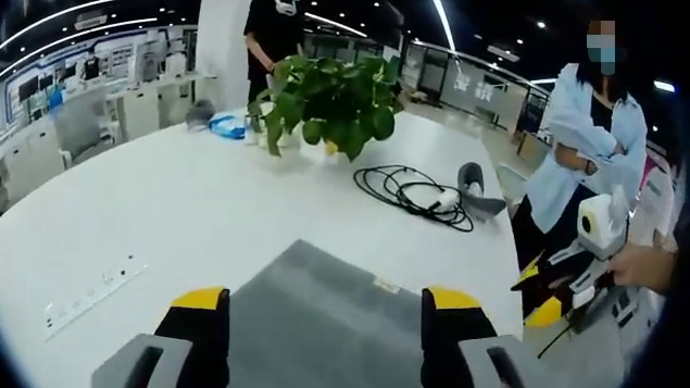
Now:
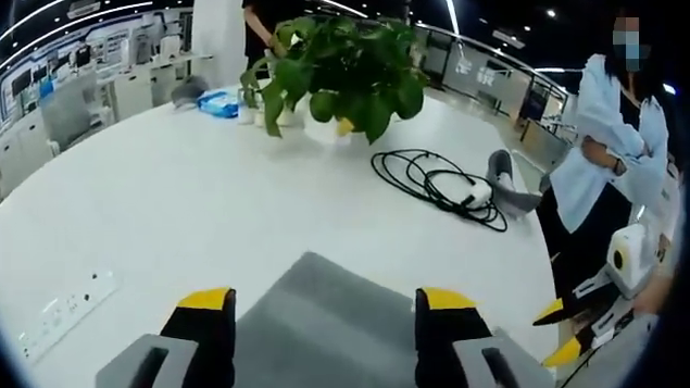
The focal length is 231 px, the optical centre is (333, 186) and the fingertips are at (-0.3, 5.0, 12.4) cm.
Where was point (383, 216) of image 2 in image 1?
[359, 218]
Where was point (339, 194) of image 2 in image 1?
[326, 201]
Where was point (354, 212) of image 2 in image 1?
[337, 215]
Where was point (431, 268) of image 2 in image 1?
[397, 257]
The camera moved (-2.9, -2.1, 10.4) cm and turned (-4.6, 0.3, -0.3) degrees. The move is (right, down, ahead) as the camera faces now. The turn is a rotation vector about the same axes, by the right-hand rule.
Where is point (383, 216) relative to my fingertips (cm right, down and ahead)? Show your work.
In image 1: (359, 218)
Lens distortion: small
Corrected for the turn = (359, 218) rotated by (4.6, -0.3, 0.3) degrees = (357, 199)
Disparity in x = 357 - 383 = -26 px
Pixels from centre = 357 - 333 = 24 px
Depth = (focal length × move right - pixels from centre × move ahead) / disparity = (231 × (-2.9) - 24 × 10.4) / (-26) = (-669.9 - 249.6) / (-26) = -919.5 / (-26) = 35.4 cm
Right of the camera = (x - centre x) × depth / focal length = (383 - 333) × 35.4 / 231 = 7.7 cm
Down from the camera = (y - centre y) × depth / focal length = (216 - 186) × 35.4 / 231 = 4.6 cm
From the fingertips = (right, down, depth) - fingertips = (7.7, 4.6, 35.4) - (-0.3, 5.0, 12.4) = (8.0, -0.4, 23.0) cm
Between the fingers? no
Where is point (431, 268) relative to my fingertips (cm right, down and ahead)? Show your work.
In image 1: (397, 257)
Lens distortion: too large to triangulate
Estimated depth ≈ 27.8 cm
Right of the camera ≈ 13.3 cm
Down from the camera ≈ 11.1 cm
From the fingertips = (right, down, depth) - fingertips = (13.3, 11.1, 27.8) - (-0.3, 5.0, 12.4) = (13.6, 6.1, 15.4) cm
Between the fingers? no
